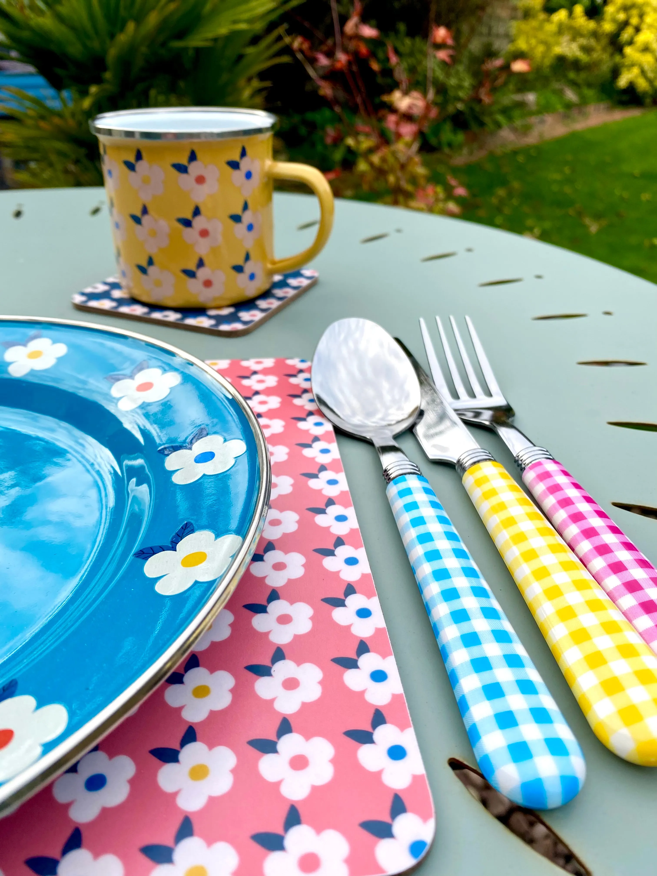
[request] Does the yellow enamel mug at 199,203 fit in 2 in of space side to side? Return a boolean.
[reply] False
[request] Need the bigger of the white rim of mug at 179,135 and the blue floral coaster.
[reply] blue floral coaster
[request] between the stainless steel spoon and the blue floral coaster which is further from camera
[reply] blue floral coaster
